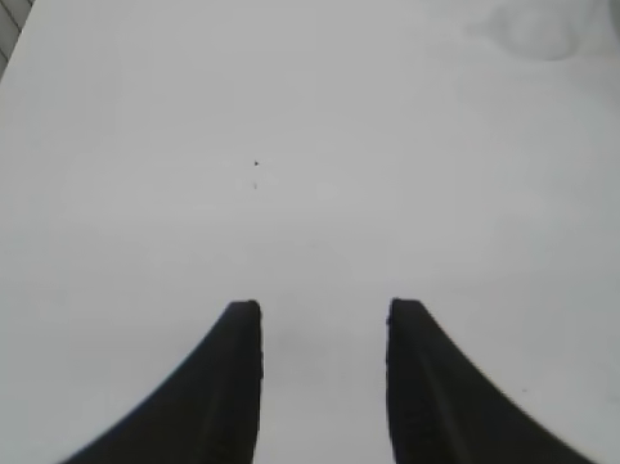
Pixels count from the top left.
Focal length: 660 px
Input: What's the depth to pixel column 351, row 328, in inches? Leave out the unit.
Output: 14.7
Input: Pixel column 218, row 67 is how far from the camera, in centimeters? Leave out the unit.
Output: 49.7
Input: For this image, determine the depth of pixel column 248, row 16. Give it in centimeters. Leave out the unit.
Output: 52.9
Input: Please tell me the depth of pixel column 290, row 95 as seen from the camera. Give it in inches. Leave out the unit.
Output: 18.8
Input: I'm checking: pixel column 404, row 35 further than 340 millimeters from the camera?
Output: Yes
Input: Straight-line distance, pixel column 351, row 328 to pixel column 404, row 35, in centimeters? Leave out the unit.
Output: 24.9
